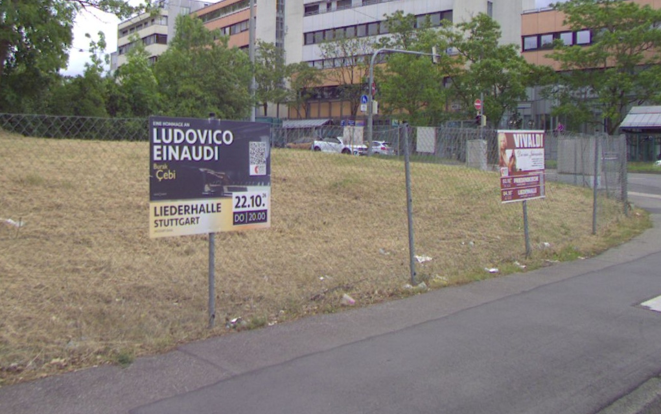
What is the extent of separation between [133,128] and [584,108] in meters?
41.3

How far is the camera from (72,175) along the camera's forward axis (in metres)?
8.79

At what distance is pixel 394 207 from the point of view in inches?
410

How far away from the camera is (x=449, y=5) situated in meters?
74.2

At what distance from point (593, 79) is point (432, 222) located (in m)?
54.7

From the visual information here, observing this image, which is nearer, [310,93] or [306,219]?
[306,219]

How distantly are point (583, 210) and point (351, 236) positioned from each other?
5327 mm

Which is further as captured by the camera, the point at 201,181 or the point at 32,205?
the point at 32,205

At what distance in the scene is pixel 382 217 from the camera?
32.0 feet

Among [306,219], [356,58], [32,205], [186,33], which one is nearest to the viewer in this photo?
[32,205]

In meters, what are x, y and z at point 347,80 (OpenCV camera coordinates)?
(1.85, -13.79, 73.18)

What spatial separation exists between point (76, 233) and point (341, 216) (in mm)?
4088

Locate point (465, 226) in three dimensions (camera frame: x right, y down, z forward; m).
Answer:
(1.90, 0.24, 9.87)

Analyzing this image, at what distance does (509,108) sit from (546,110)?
10.0 metres

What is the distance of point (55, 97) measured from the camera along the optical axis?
24.7m

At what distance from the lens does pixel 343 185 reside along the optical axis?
1158cm

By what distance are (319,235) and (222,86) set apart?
976 inches

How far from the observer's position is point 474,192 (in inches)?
483

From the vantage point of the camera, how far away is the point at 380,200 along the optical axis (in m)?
10.9

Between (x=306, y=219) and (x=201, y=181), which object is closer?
(x=201, y=181)

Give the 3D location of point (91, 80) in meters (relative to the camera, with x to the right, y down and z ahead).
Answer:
(-10.36, -5.22, 26.42)

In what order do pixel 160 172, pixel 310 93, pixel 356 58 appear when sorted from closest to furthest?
pixel 160 172 < pixel 356 58 < pixel 310 93

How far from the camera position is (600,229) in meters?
10.6
